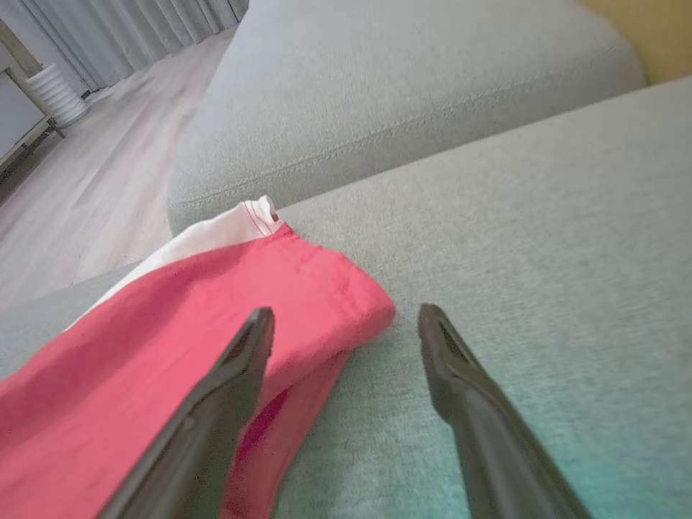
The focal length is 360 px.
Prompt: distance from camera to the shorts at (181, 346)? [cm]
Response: Around 16.3 cm

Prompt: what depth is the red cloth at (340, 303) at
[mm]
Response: Around 136 mm

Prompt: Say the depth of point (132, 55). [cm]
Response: Around 300.4 cm

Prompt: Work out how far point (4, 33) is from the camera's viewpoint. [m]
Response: Around 2.251 m

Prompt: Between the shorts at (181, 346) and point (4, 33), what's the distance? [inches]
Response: Around 131.8 in

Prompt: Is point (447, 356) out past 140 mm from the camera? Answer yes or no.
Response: No

